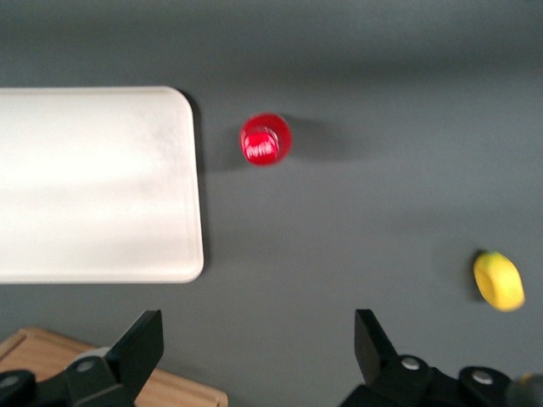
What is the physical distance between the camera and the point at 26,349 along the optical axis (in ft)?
1.518

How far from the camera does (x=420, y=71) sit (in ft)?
1.303

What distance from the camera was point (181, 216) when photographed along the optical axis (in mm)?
444

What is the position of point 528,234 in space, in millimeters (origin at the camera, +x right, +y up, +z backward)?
(359, -43, -459)

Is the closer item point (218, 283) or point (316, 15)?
point (316, 15)

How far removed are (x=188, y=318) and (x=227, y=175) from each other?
0.228 m

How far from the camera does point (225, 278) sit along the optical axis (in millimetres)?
472

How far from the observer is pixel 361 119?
41.2 cm

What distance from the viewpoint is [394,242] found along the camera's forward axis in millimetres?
460

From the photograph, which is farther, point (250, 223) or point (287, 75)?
point (250, 223)

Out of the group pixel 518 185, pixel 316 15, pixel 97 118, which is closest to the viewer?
pixel 316 15

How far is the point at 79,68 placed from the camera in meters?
0.391

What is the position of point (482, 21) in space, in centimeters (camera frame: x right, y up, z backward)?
(24.5, 21.6, -38.3)

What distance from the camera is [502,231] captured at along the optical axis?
1.499 feet

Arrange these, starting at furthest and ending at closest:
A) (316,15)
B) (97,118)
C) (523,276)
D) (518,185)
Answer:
1. (523,276)
2. (518,185)
3. (97,118)
4. (316,15)

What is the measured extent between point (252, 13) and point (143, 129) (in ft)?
0.629

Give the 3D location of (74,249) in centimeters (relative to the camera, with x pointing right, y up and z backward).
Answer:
(-28.3, -6.5, -45.7)

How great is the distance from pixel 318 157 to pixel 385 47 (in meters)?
0.153

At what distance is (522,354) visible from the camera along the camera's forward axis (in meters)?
0.517

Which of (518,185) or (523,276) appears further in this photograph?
(523,276)

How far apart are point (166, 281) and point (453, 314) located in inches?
17.02

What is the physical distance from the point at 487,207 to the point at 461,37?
8.79 inches

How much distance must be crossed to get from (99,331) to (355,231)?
16.28 inches
